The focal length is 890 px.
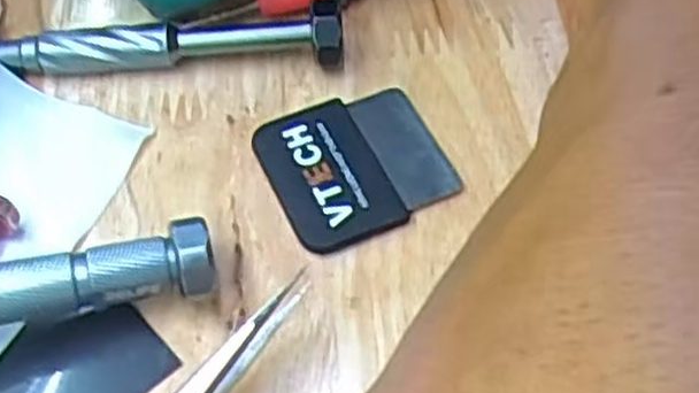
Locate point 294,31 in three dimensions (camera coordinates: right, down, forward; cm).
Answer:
(-1.4, -4.2, 22.8)

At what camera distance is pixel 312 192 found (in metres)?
0.210

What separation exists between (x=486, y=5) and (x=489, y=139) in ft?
0.152

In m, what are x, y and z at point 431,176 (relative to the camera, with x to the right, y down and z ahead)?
(0.020, -0.005, 0.214)

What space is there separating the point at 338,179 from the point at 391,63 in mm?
43

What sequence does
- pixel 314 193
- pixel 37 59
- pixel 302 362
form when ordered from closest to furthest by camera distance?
pixel 302 362
pixel 314 193
pixel 37 59

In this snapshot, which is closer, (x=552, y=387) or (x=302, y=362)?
(x=552, y=387)

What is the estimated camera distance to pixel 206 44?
0.751 feet

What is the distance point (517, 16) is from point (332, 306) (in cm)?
10.0

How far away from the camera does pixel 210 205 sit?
0.212 m

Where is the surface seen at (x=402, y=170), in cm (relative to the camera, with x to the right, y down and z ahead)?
(1.3, -0.6, 21.5)

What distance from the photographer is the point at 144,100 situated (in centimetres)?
23.1

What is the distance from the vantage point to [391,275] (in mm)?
200

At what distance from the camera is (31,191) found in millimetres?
215

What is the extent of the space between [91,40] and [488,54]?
103 millimetres

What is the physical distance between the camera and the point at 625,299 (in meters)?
0.095

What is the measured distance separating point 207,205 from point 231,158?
0.015 meters

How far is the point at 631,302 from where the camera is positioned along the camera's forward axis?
94 mm

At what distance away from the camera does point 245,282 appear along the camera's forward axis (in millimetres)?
200

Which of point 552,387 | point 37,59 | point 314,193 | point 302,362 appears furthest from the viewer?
point 37,59

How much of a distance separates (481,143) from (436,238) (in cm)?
3.0

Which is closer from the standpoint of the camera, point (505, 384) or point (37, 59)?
point (505, 384)

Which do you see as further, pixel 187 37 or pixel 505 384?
pixel 187 37
